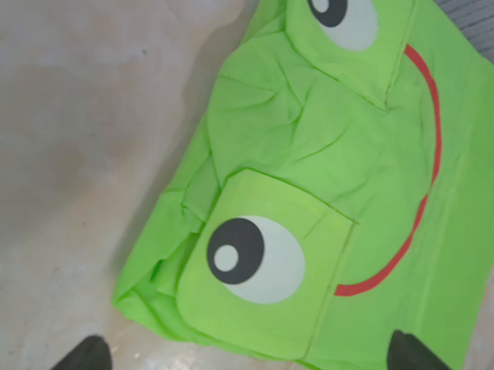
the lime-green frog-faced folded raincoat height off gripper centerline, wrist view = 0.008 m up
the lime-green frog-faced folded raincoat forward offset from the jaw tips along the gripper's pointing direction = 0.103 m
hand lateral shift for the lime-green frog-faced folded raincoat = 0.046 m right
